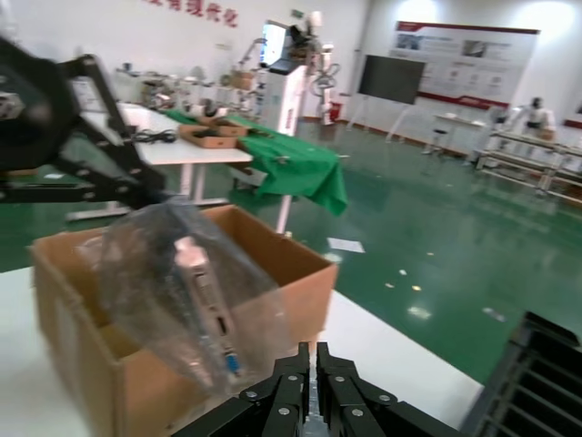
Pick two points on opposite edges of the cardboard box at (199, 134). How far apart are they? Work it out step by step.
Actual size ≈ 28.9 cm
Edges: (179, 128), (235, 147)
Size in the image = sqrt((235 - 179)^2 + (147 - 128)^2) = 59 px
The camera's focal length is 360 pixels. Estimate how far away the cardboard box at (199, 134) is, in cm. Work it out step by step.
Depth = focal length * actual size / size in the image = 360 * 28.9 / 59 = 176.3 cm
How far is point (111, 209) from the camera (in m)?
2.514
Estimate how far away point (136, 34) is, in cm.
531.9
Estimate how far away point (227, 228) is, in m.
0.647
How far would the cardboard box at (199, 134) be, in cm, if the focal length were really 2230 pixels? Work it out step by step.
Depth = focal length * actual size / size in the image = 2230 * 28.9 / 59 = 1092.3 cm
